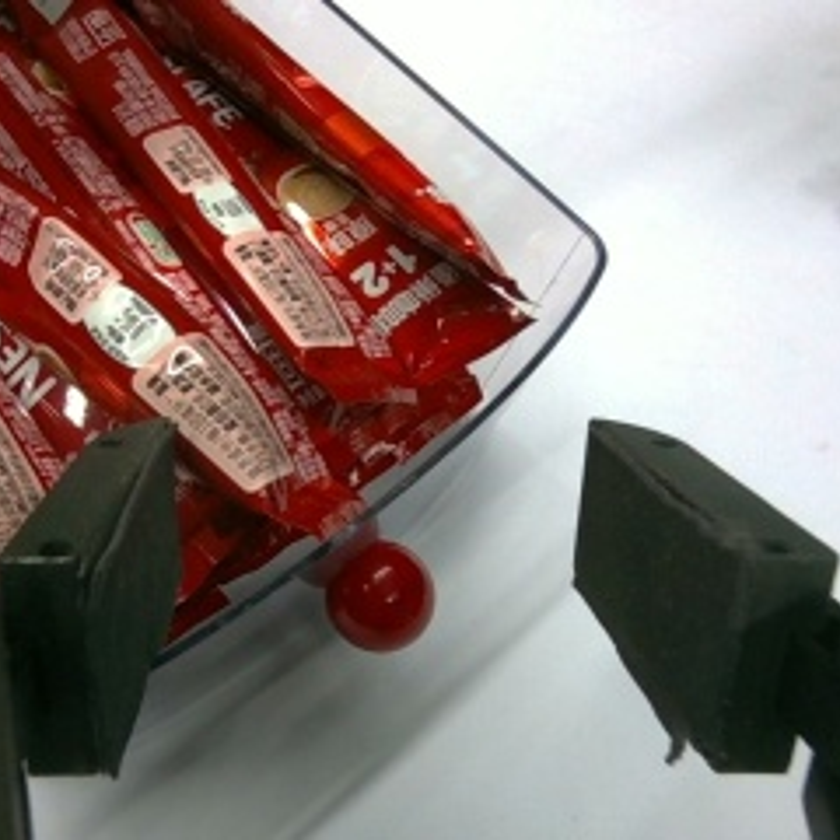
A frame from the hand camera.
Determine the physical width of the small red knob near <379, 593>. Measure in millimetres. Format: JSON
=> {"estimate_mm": 17}
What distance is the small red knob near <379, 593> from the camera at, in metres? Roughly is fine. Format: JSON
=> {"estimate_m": 0.12}
